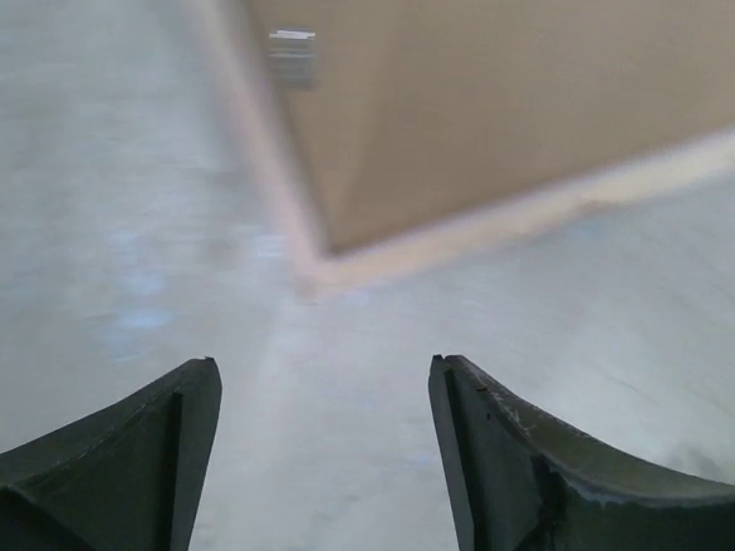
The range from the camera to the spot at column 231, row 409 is 27.0 centimetres.
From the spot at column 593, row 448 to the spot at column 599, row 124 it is 16.8 centimetres.
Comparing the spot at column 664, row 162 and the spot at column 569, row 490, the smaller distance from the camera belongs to the spot at column 569, row 490.
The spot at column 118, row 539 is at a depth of 7.9 centimetres.
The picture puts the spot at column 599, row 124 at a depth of 21.6 centimetres.
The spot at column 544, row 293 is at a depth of 25.4 centimetres.
